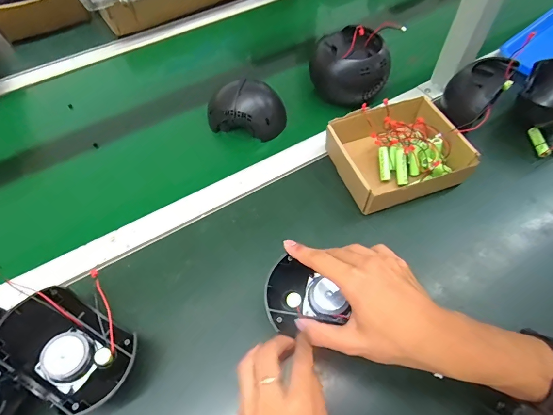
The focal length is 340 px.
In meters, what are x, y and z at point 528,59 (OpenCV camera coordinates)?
(0.597, -0.350, 0.811)

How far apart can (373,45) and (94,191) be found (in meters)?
0.573

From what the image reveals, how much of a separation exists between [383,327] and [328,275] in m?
0.065

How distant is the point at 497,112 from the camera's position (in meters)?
0.577

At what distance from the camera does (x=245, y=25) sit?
34.94 inches

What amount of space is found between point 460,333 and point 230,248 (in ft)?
0.916

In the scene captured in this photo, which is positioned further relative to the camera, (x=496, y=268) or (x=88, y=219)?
(x=88, y=219)

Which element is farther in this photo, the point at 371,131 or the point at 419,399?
the point at 371,131

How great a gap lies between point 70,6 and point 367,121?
717 mm

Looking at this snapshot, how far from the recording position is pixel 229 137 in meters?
0.661

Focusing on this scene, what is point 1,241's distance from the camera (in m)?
0.598

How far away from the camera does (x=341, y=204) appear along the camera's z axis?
0.497 m

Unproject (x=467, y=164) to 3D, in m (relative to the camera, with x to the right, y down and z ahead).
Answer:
(0.266, -0.060, 0.476)

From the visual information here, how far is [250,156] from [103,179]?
28.7cm

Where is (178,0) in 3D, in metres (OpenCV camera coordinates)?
(-0.211, -0.447, 0.739)

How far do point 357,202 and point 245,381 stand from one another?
289mm

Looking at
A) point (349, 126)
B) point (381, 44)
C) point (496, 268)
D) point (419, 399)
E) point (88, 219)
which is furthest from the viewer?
point (88, 219)

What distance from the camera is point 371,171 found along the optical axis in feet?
1.710

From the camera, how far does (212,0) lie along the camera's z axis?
786 mm

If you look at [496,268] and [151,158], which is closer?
[496,268]

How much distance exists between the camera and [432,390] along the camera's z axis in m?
0.347

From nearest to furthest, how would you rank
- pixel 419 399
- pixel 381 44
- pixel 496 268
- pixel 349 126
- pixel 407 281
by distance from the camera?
pixel 407 281, pixel 419 399, pixel 496 268, pixel 349 126, pixel 381 44

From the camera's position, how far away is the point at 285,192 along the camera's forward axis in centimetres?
50.4
